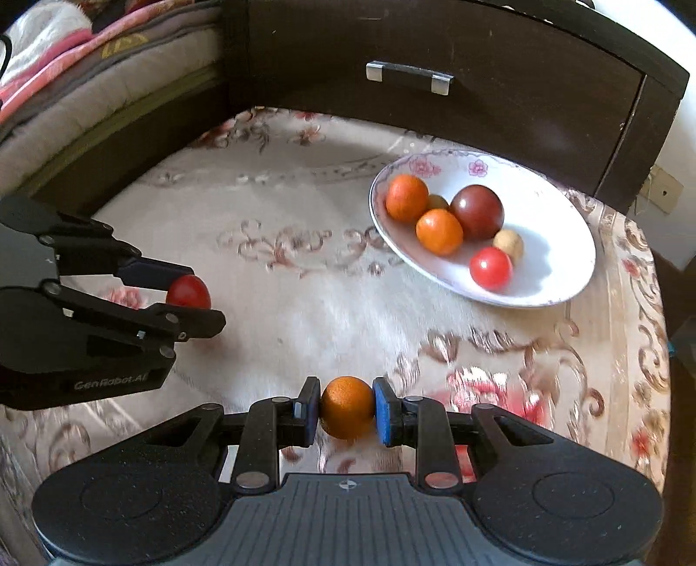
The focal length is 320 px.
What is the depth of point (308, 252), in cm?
24.3
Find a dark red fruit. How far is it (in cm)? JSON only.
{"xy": [187, 291], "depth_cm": 17.7}
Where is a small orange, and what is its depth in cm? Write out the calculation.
Pixel: (438, 228)
Opposite edges: (424, 247), (455, 216)
Span in the image = sqrt((455 - 424)^2 + (247 - 216)^2) = 44 px
Actual span ≈ 3.1 cm
Depth = focal length * actual span / span in the image = 320 * 3.1 / 44 = 22.5 cm
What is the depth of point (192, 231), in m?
0.258
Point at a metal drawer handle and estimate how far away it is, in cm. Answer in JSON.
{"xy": [404, 75], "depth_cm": 26.4}
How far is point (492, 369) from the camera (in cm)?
18.4
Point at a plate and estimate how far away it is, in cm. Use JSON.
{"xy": [554, 268], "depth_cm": 21.2}
